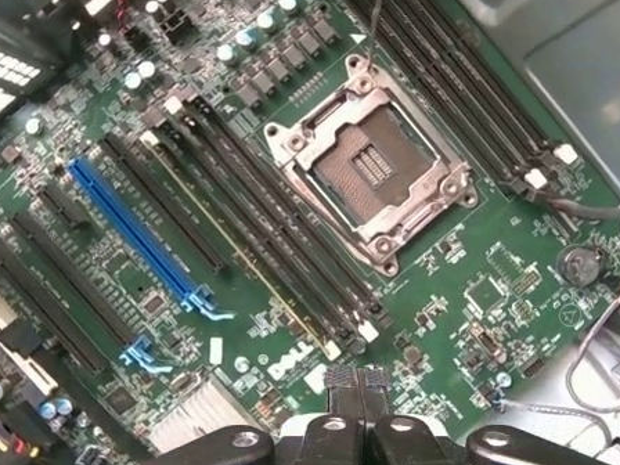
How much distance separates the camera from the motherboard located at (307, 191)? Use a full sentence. The motherboard located at (307, 191) is at a depth of 29 centimetres.
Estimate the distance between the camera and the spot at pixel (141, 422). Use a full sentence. In camera coordinates, the spot at pixel (141, 422) has a depth of 30 centimetres.
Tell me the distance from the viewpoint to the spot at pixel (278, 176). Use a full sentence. The spot at pixel (278, 176) appears at a camera distance of 27 centimetres.
